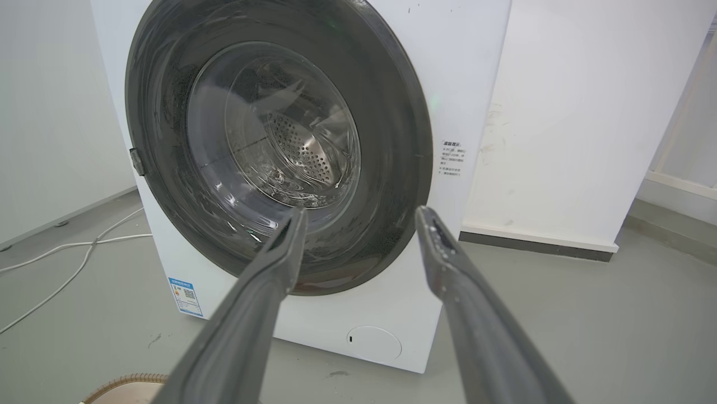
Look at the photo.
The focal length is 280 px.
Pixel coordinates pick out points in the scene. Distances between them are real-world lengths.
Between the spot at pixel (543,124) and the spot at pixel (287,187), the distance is 31.5 inches.
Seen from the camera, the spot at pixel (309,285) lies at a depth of 18.7 inches.
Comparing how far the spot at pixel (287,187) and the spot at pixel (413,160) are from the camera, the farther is the spot at pixel (287,187).
